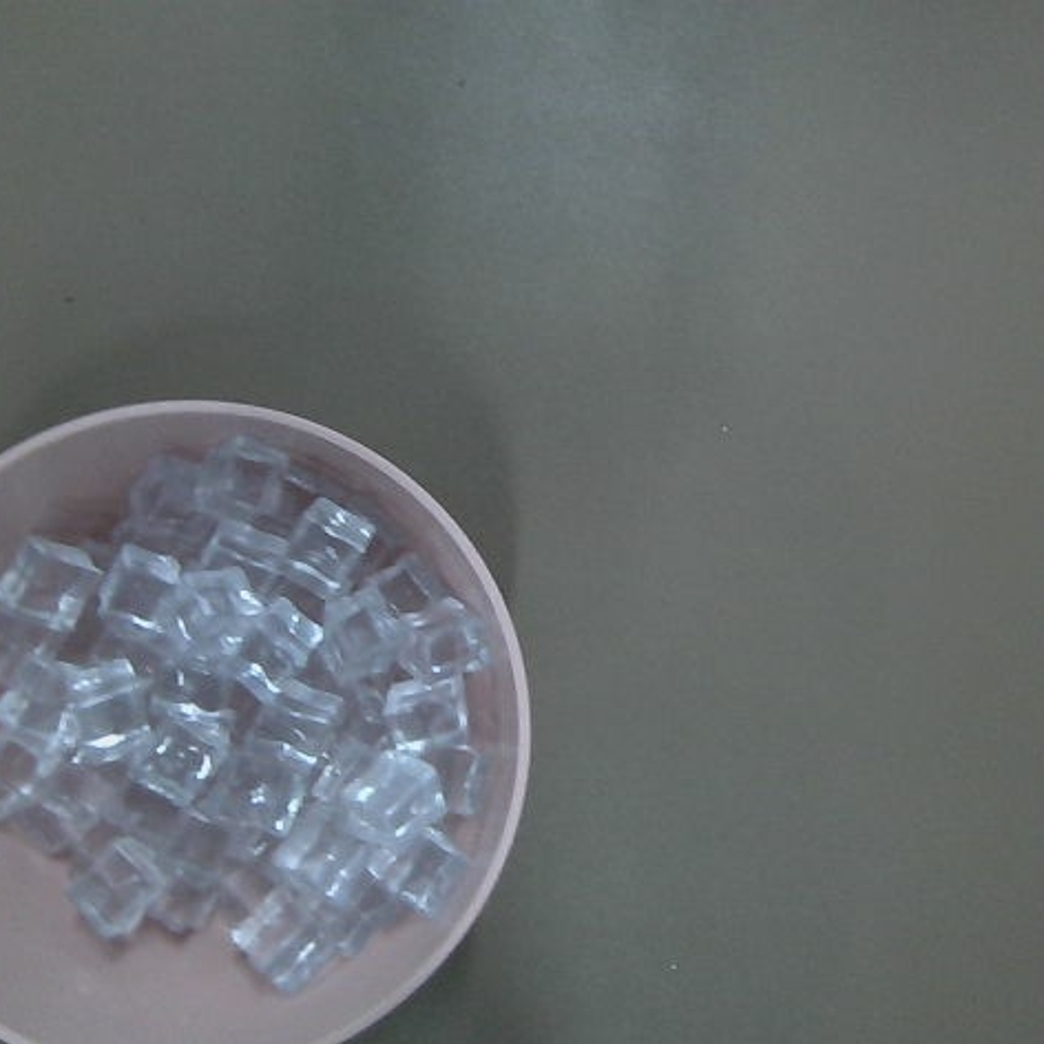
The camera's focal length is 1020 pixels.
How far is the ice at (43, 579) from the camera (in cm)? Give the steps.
Physical span: about 2.5 cm
Edge pixels: (13, 562), (82, 602)
Span in the image = sqrt((82 - 13)^2 + (602 - 562)^2) = 80 px
Depth = focal length * physical span / span in the image = 1020 * 2.5 / 80 = 31.9 cm
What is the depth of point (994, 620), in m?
0.41
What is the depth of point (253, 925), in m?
0.33
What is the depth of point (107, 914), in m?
0.34
